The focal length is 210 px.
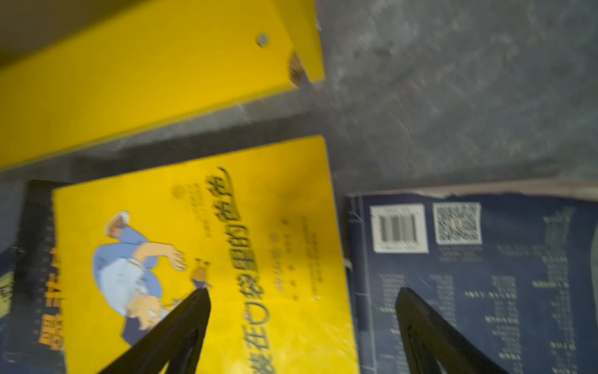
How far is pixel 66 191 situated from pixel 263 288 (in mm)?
169

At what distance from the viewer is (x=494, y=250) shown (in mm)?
128

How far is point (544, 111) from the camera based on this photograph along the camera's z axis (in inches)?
5.14

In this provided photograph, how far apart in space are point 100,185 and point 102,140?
0.287ft

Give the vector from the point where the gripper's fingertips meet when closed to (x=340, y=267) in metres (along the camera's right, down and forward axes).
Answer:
(0.024, -0.002, 0.030)

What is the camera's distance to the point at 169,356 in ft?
0.244

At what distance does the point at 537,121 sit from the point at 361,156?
108 millimetres

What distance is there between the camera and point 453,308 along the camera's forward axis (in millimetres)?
135

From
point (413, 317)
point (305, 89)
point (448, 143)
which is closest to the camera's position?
point (413, 317)

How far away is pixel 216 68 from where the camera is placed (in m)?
0.174

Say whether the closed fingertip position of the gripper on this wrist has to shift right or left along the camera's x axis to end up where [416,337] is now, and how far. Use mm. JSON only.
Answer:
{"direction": "right", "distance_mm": 42}

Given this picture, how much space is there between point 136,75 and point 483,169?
0.955 feet

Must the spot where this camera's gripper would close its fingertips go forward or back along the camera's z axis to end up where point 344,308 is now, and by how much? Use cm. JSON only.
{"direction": "forward", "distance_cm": 2.8}

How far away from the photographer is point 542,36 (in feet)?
0.427

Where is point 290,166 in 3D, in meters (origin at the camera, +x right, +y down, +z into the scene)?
(-0.007, -0.008, 0.134)

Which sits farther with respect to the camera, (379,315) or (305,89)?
(305,89)

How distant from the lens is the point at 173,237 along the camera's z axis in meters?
0.146

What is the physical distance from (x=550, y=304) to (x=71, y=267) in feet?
1.054

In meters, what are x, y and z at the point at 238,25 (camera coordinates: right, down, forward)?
(-0.051, -0.116, 0.168)

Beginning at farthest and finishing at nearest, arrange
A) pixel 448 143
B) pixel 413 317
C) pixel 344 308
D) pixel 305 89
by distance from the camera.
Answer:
pixel 305 89
pixel 448 143
pixel 344 308
pixel 413 317

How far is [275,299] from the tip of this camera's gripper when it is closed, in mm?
44

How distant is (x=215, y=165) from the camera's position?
5.64 inches

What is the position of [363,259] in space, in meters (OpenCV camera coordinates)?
(0.044, 0.053, 0.149)

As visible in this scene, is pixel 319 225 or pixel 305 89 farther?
pixel 305 89

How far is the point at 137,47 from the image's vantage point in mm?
192

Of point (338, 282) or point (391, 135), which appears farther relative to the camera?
point (391, 135)

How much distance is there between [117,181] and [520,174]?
0.908ft
